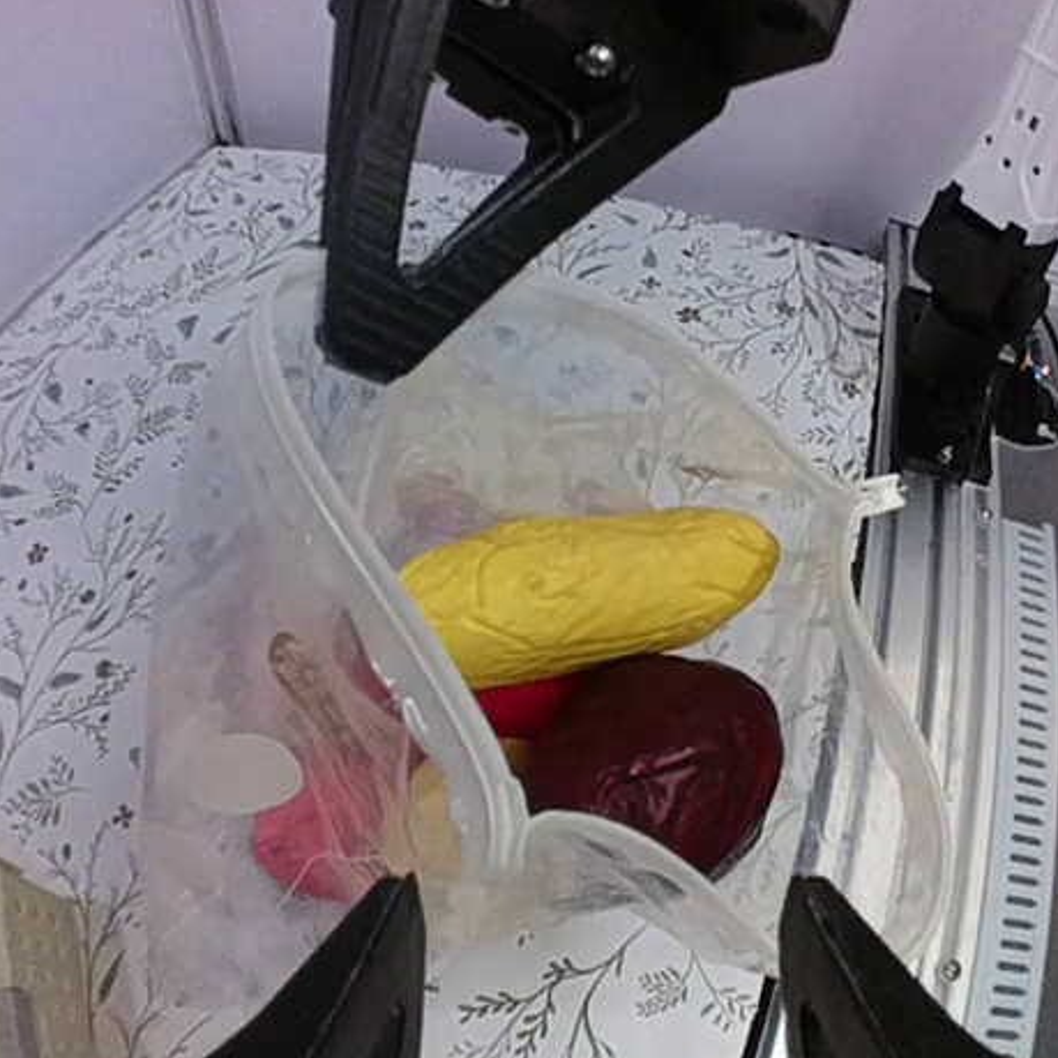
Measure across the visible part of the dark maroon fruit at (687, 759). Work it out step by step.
True size ~ 6.6 cm
Edge pixels: (557, 711), (775, 791)
Apparent size = sqrt((775 - 557)**2 + (791 - 711)**2) = 232 px
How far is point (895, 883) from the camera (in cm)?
32.2
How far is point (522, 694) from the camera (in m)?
0.224
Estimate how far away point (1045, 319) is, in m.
0.577
